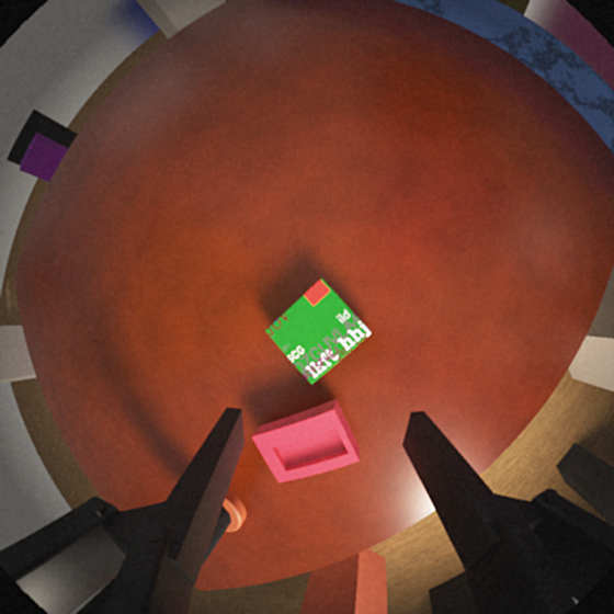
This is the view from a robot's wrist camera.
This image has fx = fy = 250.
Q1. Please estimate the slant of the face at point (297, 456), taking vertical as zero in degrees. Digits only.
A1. 90

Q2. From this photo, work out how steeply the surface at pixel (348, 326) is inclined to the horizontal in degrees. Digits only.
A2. 0

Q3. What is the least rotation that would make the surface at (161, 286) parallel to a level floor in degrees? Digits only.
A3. 0

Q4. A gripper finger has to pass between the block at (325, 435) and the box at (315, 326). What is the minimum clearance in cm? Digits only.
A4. 3

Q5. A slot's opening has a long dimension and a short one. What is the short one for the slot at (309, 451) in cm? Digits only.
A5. 3

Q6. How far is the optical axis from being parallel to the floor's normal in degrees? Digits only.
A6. 11

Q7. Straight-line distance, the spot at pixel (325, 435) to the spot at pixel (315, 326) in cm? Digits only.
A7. 11

